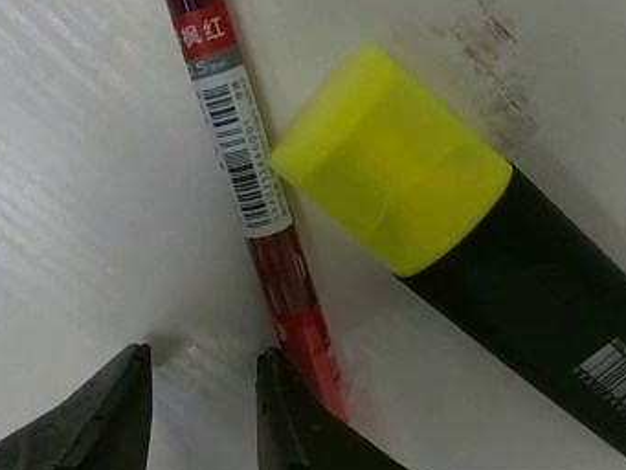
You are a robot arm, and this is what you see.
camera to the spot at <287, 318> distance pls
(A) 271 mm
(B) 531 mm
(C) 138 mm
C
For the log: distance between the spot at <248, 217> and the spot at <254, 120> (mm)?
18 mm
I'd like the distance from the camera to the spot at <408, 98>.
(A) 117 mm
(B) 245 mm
A
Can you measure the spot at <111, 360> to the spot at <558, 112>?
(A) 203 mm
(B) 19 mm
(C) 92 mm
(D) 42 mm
C
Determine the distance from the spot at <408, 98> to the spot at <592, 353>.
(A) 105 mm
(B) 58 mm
B
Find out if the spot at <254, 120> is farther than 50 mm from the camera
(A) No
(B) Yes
B
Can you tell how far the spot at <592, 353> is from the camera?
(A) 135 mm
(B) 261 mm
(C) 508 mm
A
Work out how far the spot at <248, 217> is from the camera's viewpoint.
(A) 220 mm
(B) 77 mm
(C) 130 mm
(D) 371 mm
C
